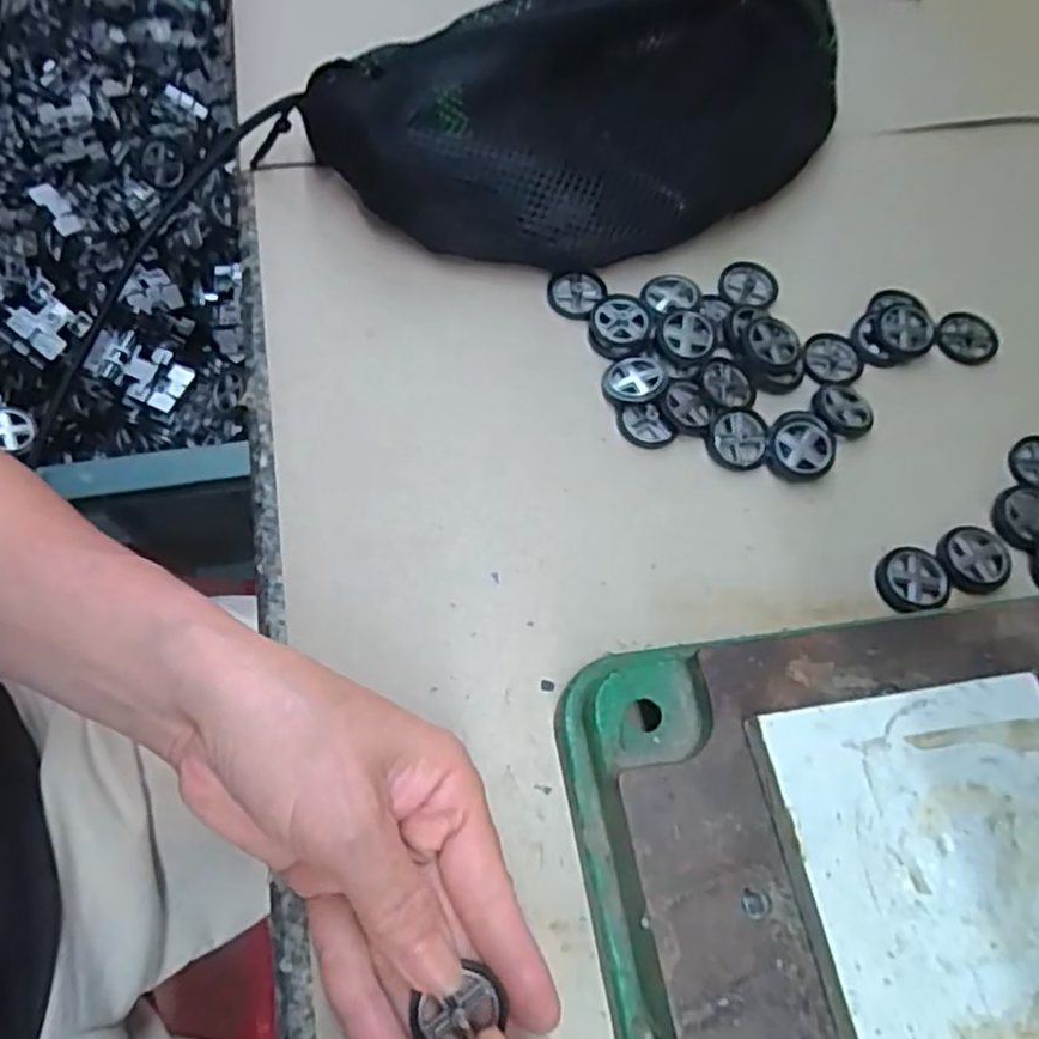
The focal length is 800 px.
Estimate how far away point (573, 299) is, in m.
0.369
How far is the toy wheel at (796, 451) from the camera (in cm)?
33.9
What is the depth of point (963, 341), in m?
0.372
